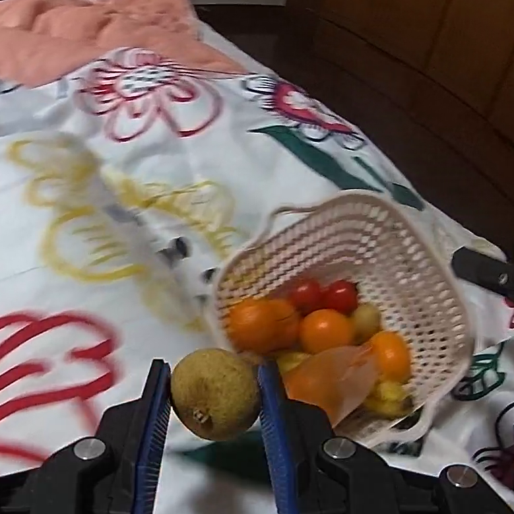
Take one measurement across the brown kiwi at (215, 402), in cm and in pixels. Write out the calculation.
Actual size ≈ 2.7 cm
Opposite edges: (215, 348), (215, 441)
Apparent size = 441 - 348 = 93 px
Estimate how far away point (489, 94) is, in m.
1.268
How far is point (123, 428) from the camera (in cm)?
8.9
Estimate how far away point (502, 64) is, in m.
1.146
